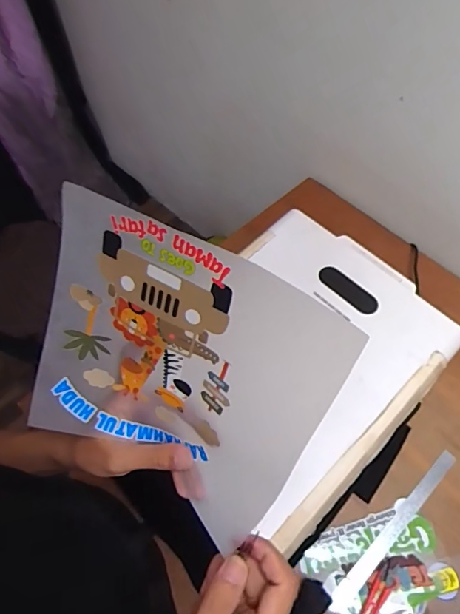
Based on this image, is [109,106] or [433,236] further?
[109,106]

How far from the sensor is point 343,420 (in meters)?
0.665

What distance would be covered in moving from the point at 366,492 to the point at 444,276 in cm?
55.0

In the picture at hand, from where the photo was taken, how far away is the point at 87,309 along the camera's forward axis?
0.313 metres

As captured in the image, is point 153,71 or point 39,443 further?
point 153,71

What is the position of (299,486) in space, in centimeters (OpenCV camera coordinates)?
(10.2, 26.5, 62.4)

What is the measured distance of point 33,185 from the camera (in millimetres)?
1816

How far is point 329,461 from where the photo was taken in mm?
637

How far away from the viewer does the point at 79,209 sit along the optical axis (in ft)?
0.902

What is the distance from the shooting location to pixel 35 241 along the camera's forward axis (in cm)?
122.2

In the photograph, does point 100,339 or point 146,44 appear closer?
point 100,339

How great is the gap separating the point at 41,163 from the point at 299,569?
1829 millimetres

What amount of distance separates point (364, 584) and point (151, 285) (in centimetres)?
69.5

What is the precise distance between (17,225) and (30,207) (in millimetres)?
675

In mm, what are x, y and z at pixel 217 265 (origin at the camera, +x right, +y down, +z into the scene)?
(-8, -25, 248)

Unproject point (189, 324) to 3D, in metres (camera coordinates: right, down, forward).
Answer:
(-0.027, 0.011, 0.280)

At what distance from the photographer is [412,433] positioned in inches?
32.44

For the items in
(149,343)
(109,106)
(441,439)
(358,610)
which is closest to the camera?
(149,343)

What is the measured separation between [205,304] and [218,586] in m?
0.179

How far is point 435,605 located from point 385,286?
1.770ft

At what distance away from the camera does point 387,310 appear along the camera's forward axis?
75.0 centimetres

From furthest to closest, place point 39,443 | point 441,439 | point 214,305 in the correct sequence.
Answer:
point 441,439 → point 39,443 → point 214,305

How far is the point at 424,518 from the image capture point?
0.758 metres
